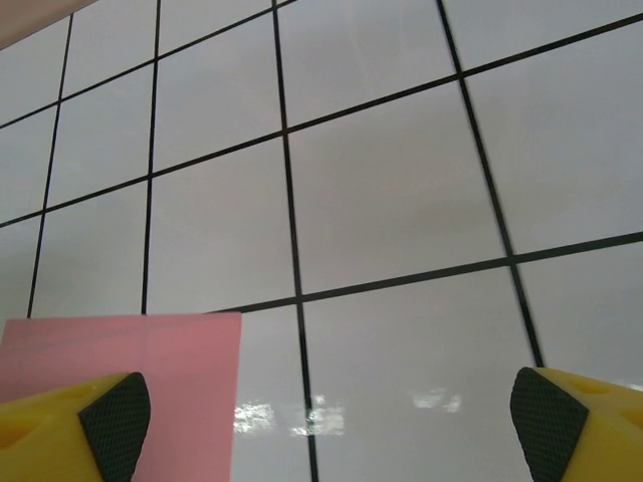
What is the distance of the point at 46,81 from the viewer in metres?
0.342

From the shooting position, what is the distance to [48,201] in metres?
0.294

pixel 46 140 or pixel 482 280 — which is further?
pixel 46 140

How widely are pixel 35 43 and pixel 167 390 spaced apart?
357 millimetres

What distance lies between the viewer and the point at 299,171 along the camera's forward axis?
221mm

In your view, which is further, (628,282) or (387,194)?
(387,194)

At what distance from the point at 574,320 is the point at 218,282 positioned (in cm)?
17.0

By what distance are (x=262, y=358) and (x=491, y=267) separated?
0.381 feet

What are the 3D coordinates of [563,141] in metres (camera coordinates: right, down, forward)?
(0.108, -0.047, 0.176)

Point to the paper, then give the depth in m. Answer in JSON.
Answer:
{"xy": [152, 363], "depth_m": 0.220}

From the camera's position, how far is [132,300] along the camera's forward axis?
23.8 centimetres

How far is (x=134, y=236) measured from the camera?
0.829 feet

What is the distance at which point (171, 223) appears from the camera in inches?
9.61

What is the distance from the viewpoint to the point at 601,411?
2.65 inches

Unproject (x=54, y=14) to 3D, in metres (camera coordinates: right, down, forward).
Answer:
(-0.251, -0.218, 0.371)

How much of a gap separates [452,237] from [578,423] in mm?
118

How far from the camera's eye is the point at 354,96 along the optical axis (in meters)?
0.222

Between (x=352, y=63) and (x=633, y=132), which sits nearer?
(x=633, y=132)
